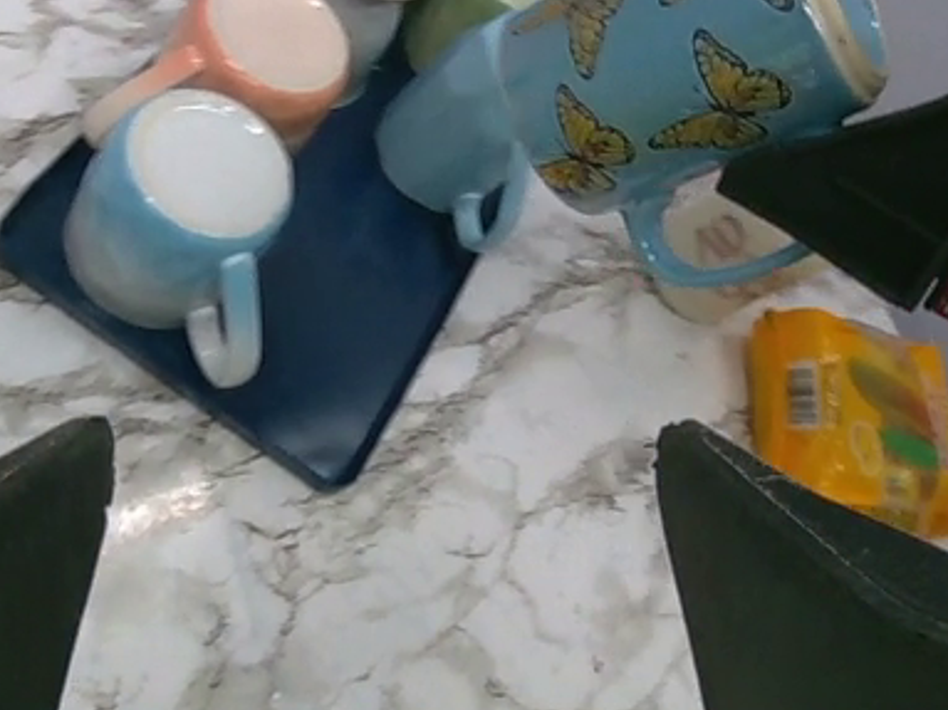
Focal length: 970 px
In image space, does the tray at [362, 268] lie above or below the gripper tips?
In the photo, the tray at [362, 268] is above the gripper tips.
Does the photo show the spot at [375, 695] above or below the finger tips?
In the photo, the spot at [375, 695] is below the finger tips.
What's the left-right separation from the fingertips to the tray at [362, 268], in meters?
From here, 0.027 m left.
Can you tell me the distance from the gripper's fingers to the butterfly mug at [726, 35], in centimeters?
21.7 cm, roughly.
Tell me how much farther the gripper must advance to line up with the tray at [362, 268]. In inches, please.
Around 11.6 in forward.
